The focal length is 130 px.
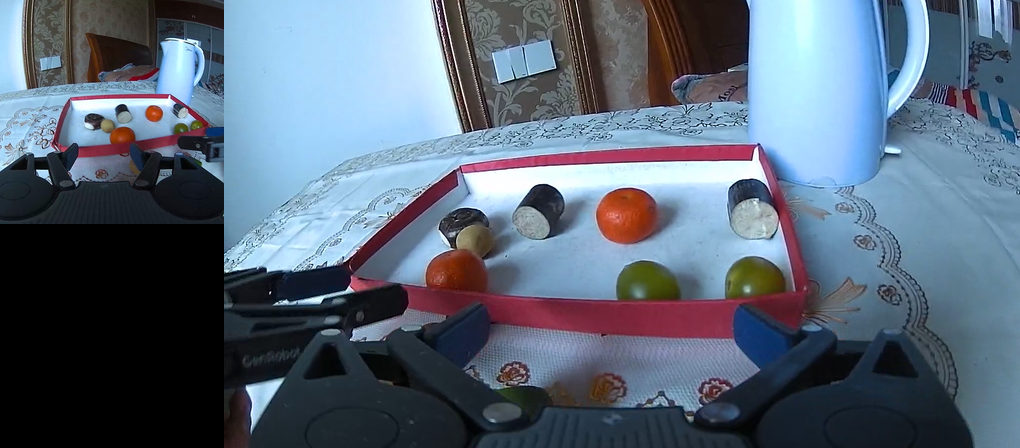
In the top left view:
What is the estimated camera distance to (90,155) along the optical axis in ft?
0.630

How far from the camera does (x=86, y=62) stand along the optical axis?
120.1 centimetres

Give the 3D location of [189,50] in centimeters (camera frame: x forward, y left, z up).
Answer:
(34.5, -26.5, 20.8)

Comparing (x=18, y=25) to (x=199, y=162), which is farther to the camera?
(x=18, y=25)

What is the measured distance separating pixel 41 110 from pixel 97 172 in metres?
0.267

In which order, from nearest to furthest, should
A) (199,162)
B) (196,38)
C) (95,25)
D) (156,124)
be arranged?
(199,162)
(156,124)
(95,25)
(196,38)

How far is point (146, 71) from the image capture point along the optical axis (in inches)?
62.16

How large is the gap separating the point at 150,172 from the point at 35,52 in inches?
36.92

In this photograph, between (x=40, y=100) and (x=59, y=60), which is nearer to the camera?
(x=40, y=100)

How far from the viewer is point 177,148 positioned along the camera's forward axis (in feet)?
0.722

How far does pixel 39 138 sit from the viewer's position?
229mm

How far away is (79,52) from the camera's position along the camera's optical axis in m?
1.087

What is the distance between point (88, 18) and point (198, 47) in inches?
43.42

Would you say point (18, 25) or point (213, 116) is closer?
point (213, 116)

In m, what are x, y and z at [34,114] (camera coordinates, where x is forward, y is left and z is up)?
(0.317, 0.216, -0.007)

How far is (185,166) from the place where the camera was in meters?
0.077

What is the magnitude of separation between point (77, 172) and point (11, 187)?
13.8cm

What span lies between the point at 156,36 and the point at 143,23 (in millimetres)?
1096

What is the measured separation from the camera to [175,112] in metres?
0.326

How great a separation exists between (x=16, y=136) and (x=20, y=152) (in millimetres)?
66

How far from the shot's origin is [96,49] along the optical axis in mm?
1112

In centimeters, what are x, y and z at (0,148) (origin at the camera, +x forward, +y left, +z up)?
(18.2, 22.8, -7.5)

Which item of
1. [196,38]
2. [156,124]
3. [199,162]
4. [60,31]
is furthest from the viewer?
[196,38]
